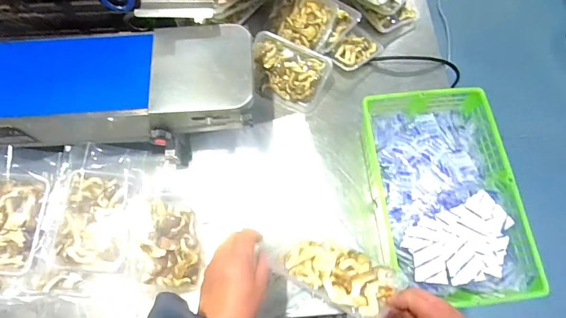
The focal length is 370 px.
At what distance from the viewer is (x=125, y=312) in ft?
2.08

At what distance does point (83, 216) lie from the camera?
1.973 ft

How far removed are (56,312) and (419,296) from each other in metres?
0.56

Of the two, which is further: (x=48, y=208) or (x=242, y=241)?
(x=48, y=208)

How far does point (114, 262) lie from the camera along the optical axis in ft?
1.92

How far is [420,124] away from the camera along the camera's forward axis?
2.175ft

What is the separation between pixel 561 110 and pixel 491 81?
373 millimetres

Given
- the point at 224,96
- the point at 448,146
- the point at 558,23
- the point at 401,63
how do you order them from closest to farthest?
1. the point at 224,96
2. the point at 448,146
3. the point at 401,63
4. the point at 558,23

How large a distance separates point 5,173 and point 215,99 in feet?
1.24

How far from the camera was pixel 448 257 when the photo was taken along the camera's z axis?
21.49 inches

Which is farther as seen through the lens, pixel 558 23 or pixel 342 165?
pixel 558 23

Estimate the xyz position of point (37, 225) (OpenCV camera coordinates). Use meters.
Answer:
(-0.404, 0.110, 0.603)

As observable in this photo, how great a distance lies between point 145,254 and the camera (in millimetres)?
578

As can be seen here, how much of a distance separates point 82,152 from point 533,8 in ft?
7.20

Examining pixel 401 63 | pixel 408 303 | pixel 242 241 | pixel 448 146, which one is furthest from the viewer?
pixel 401 63

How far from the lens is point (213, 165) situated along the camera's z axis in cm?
70.5

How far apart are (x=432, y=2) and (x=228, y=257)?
1807 millimetres

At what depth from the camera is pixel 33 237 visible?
59.9cm

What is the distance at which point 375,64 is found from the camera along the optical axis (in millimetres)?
769

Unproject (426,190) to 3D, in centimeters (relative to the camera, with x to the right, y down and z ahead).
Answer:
(24.3, 5.4, 62.4)

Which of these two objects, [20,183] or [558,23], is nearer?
[20,183]

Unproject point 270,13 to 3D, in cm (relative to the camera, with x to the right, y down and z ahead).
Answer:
(-2.7, -31.7, 79.9)

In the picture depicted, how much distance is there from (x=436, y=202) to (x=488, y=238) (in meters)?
0.09
